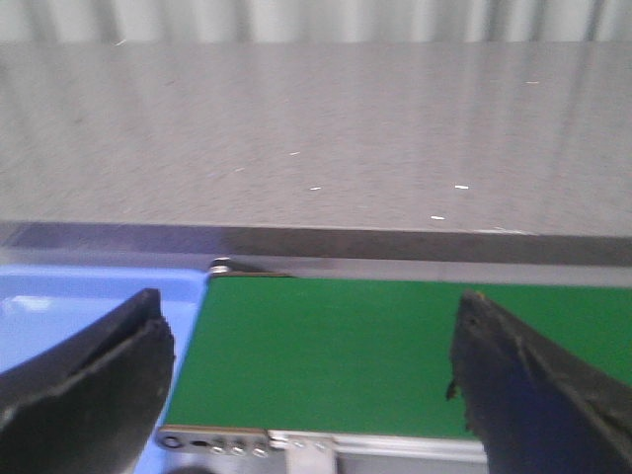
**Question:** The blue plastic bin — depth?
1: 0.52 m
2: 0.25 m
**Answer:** 1

